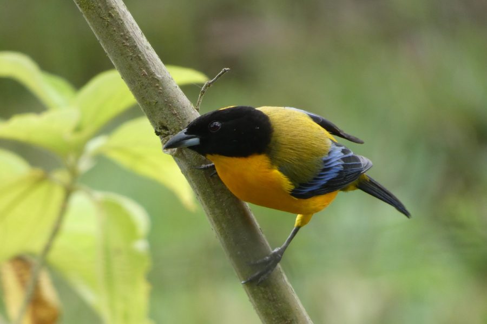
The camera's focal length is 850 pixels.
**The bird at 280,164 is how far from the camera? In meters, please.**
0.559 meters.

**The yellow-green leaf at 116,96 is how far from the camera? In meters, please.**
0.485 meters.

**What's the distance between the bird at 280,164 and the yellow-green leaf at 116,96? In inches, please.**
5.0 inches.

